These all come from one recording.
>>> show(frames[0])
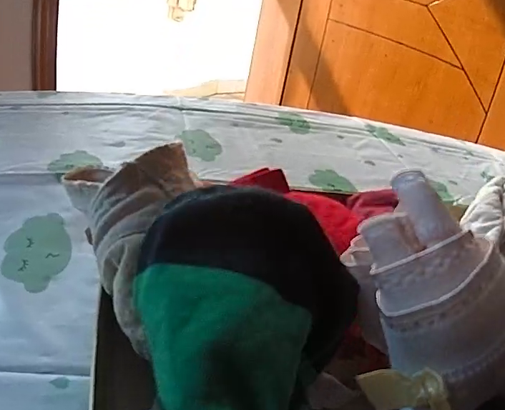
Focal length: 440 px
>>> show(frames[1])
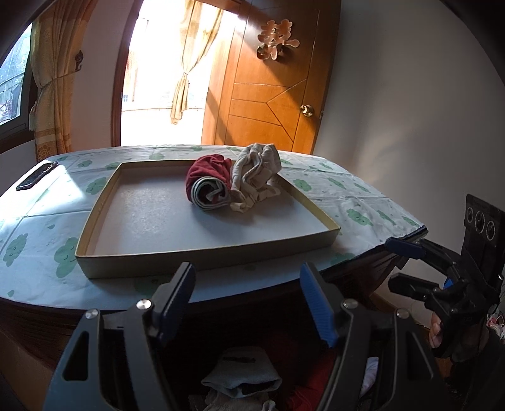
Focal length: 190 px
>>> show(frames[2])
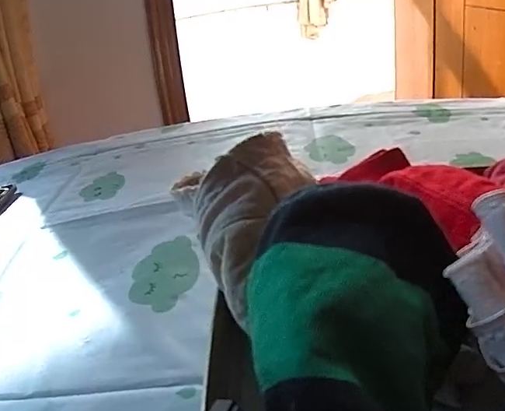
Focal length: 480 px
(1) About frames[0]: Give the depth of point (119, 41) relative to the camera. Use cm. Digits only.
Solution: 243.2
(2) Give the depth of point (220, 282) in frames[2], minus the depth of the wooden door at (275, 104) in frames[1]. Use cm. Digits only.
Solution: -78.6
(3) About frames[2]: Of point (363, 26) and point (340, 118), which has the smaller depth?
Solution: point (340, 118)
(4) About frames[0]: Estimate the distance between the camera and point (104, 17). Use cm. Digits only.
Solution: 231.7
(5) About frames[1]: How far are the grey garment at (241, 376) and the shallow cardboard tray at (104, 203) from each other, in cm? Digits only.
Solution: 26.3
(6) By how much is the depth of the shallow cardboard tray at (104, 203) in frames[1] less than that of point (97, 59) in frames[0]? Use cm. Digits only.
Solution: 217.8
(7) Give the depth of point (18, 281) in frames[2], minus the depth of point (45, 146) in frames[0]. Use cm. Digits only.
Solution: -4.7
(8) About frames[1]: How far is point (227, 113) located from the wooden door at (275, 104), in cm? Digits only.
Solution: 39.7
